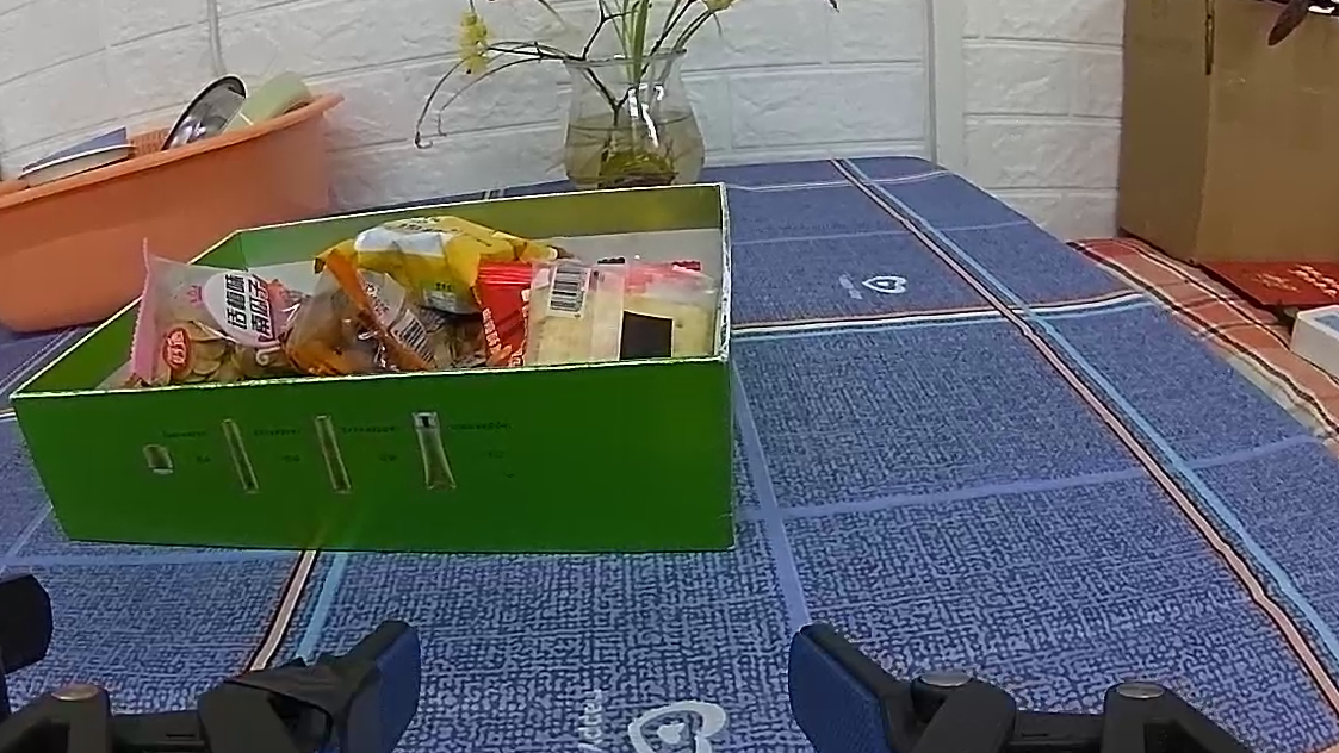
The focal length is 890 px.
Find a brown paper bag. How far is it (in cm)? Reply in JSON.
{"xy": [1250, 147], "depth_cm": 61.4}
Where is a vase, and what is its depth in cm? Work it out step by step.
Location: (627, 130)
Edge pixels: (568, 125), (695, 117)
Size in pixels = √((695 − 568)² + (125 − 117)²) = 127 px
Physical size ≈ 10.0 cm
Distance from the camera = focal length × physical size / size in pixels = 890 × 10.0 / 127 = 70.1 cm
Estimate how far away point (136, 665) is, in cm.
25.7
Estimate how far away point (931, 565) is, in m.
0.267
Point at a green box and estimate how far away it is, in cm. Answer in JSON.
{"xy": [560, 458], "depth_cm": 27.6}
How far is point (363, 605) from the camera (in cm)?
28.0
